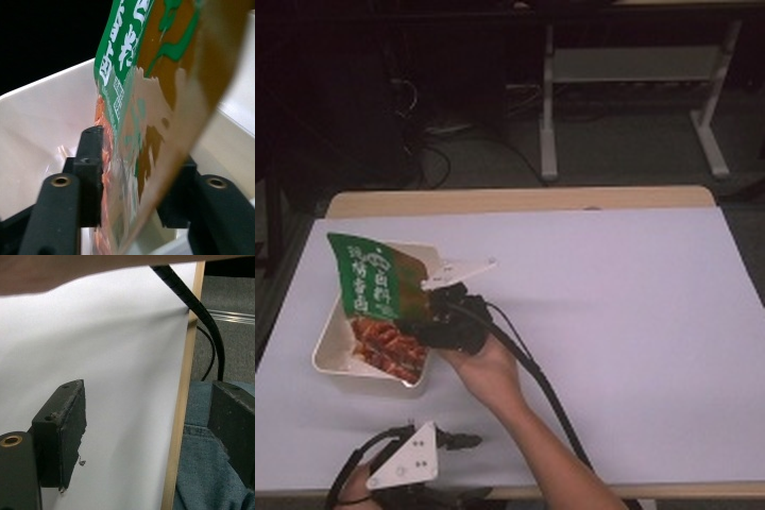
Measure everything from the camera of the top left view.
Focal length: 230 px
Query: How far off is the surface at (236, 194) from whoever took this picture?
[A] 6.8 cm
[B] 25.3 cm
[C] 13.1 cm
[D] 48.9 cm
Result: A
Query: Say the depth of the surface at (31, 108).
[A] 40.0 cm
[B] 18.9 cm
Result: B
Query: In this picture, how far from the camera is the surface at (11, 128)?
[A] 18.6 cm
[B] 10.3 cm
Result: A
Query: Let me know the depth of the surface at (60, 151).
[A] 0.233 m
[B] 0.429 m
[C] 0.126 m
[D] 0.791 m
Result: A
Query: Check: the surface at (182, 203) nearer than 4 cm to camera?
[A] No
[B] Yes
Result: A
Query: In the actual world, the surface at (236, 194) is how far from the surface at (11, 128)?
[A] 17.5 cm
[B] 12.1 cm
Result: A
